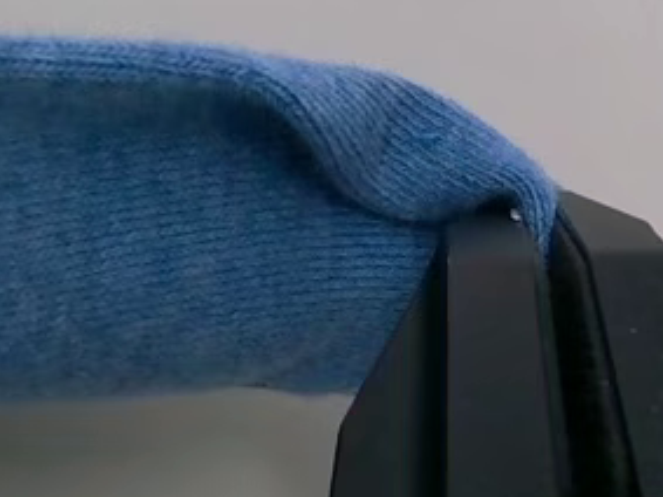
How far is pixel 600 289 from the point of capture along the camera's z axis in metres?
0.07

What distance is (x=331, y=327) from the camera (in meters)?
0.10

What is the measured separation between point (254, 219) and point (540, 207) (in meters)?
0.03

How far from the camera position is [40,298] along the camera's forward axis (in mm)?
92

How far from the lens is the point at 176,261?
93mm

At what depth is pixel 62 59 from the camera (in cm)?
8.6

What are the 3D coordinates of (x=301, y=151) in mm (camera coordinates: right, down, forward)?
(-3, -10, 92)

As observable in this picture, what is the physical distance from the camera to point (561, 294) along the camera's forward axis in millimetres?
78

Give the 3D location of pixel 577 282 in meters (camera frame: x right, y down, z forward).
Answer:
(0.020, 0.003, 0.074)

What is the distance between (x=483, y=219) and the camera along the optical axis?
86 millimetres

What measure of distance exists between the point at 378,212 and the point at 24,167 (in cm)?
3.3

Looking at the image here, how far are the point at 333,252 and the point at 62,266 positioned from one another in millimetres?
26

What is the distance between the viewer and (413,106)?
0.09 m

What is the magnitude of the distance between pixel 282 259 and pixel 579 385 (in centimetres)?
3.4

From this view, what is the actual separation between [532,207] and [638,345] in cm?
2.2

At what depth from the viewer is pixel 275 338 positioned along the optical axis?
0.10 meters

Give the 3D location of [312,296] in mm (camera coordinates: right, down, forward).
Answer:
(-2, 5, 93)
